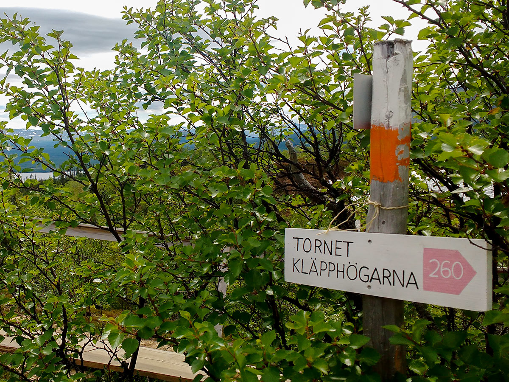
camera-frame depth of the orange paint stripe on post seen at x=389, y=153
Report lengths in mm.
Approximately 1330 mm.
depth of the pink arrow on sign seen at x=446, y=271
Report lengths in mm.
Approximately 1197 mm.
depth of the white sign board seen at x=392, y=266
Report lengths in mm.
Approximately 1251 mm.
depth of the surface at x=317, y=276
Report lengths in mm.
Approximately 1348 mm.
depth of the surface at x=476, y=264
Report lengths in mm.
Approximately 1171 mm.
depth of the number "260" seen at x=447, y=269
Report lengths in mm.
Approximately 1195 mm.
